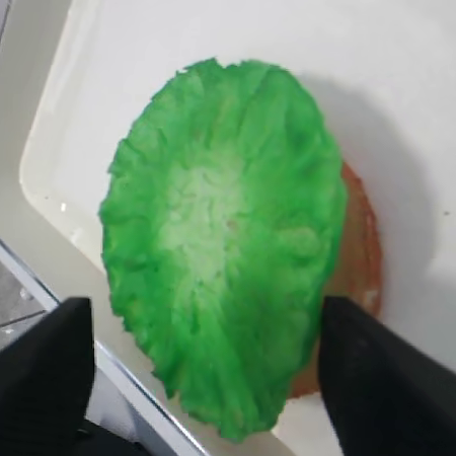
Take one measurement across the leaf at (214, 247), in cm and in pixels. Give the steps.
True span ≈ 9.6 cm
Opposite edges: (178, 397), (260, 61)
Span in pixels = sqrt((260 - 178)^2 + (397 - 61)^2) = 346 px
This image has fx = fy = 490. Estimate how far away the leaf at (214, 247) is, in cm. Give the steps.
Distance = focal length * true span / span in pixels = 490 * 9.6 / 346 = 13.6 cm
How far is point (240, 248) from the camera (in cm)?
12.6
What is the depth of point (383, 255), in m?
0.166
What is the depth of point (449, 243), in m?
0.155
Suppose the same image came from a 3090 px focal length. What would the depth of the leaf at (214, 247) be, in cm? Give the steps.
Distance = focal length * true span / span in pixels = 3090 * 9.6 / 346 = 85.7 cm
